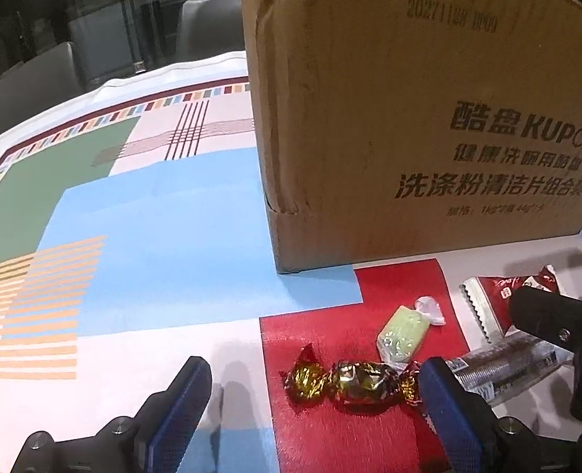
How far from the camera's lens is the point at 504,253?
0.538ft

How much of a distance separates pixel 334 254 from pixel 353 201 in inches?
1.35

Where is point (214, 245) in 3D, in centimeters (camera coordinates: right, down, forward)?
(-4.3, 0.5, 17.8)

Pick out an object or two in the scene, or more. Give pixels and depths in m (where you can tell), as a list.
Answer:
- gold-wrapped candy [361,386]: 0.107 m
- tall cardboard box [424,129]: 0.103 m
- clear-wrapped bar [507,365]
- red heart-print packet [497,292]: 0.133 m
- pale green candy [403,339]: 0.126 m

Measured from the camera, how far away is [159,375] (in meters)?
0.128

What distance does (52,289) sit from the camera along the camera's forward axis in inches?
6.47

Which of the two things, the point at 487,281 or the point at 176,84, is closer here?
the point at 487,281

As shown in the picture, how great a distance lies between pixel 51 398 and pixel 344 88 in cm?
19.0

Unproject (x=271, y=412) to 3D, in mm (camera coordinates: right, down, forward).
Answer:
(-9, 70, 116)

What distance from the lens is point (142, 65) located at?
115.7cm

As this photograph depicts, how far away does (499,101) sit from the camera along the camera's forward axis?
93 millimetres

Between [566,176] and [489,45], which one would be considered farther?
[566,176]

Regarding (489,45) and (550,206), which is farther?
(550,206)

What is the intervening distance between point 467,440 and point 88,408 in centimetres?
15.6

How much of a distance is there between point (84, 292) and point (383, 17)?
195mm

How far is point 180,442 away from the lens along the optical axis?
0.254 ft

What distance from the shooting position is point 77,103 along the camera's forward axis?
425 millimetres

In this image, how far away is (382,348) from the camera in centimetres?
12.7
